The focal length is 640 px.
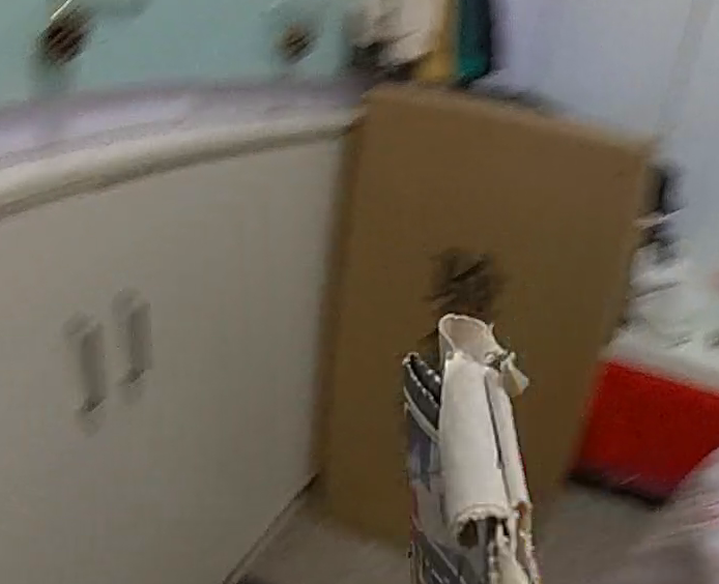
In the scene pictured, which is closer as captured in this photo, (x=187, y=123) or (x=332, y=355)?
(x=187, y=123)

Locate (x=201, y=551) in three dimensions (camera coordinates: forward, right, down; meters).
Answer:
(0.869, -0.246, 0.367)

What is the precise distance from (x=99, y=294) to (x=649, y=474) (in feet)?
3.92

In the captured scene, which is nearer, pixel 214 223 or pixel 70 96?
pixel 70 96

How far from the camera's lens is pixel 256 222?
32.42 inches

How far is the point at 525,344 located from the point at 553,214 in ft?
0.68

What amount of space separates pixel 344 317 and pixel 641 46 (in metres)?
0.97

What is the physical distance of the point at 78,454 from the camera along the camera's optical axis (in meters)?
0.60

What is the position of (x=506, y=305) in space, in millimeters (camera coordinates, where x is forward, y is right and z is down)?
(938, 218, 19)

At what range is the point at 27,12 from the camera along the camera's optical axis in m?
0.51

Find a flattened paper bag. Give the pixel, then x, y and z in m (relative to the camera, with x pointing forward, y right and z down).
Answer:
(483, 462), at (0.121, 0.024, 0.034)

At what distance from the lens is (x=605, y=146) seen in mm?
805

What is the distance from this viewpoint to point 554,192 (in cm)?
85.7

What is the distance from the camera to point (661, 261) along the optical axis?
1.28 meters

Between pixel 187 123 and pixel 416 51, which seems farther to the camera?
pixel 416 51

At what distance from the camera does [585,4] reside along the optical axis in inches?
53.78

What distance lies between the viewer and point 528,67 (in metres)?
1.42

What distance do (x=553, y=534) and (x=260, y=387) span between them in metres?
0.71
